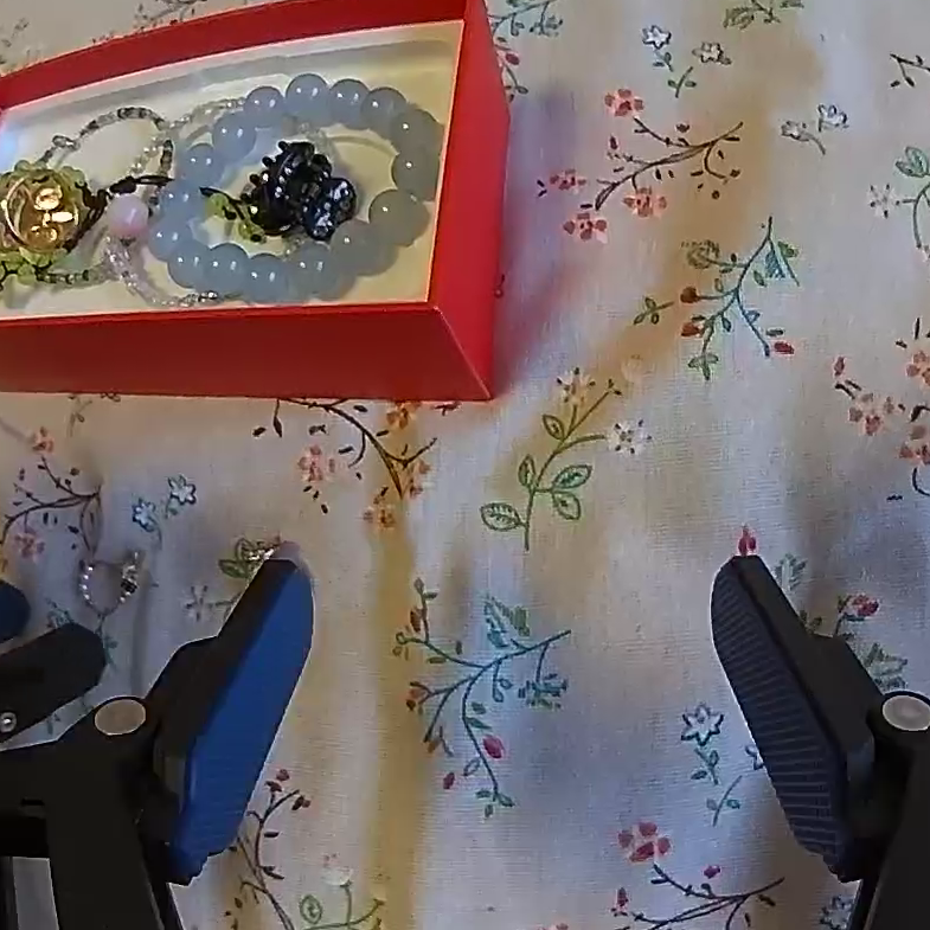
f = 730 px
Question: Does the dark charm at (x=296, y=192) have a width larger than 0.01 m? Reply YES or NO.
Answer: YES

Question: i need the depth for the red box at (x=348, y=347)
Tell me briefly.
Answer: 0.152 m from the camera.

